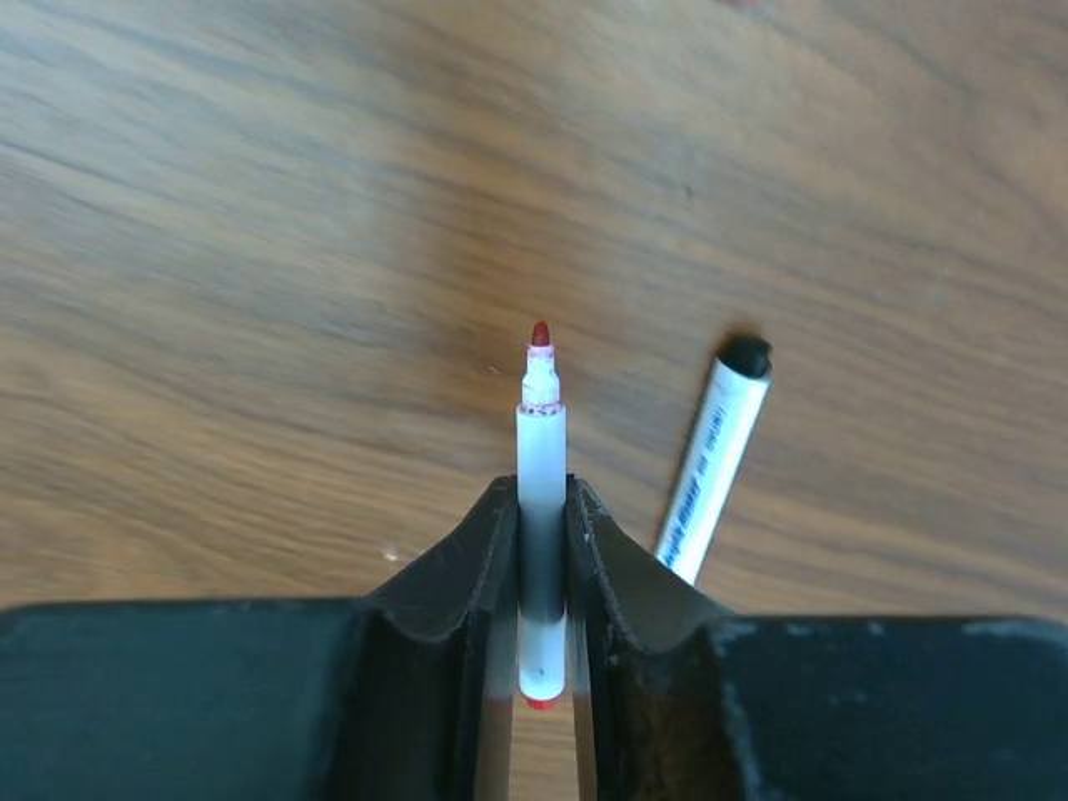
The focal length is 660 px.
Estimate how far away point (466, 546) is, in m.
0.100
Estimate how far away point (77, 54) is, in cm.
11.9
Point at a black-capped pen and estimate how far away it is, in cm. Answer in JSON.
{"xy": [713, 459], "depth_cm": 17.2}
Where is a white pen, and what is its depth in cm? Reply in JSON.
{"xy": [539, 438], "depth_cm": 12.1}
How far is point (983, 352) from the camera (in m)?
0.172
